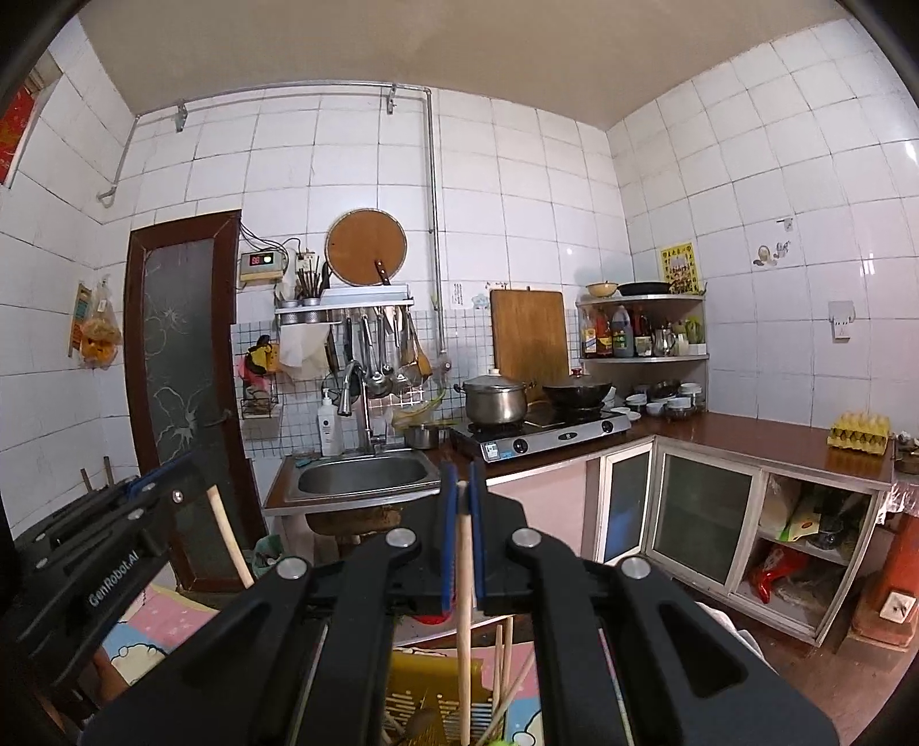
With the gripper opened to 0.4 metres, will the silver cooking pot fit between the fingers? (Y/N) Y.
